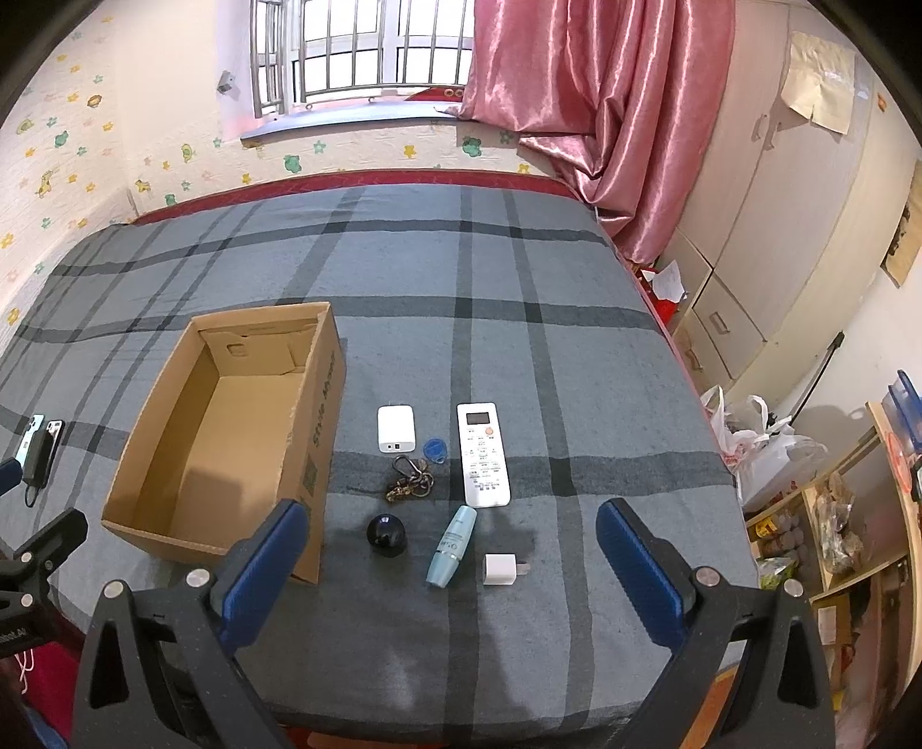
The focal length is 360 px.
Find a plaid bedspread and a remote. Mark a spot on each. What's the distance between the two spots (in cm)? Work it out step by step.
Plaid bedspread: at (462, 295), depth ≈ 59.0 cm
Remote: at (478, 425), depth ≈ 41.9 cm
Difference across the image ≈ 21.0 cm
Depth difference = 59.0 - 41.9 = 17.1 cm
Distance = sqrt(difference across the image^2 + depth difference^2) = sqrt(21.0^2 + 17.1^2) = 27.1 cm
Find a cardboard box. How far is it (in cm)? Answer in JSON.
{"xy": [235, 430], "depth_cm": 40.7}
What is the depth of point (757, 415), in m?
0.854
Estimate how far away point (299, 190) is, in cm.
103.5
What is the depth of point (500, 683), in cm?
24.9
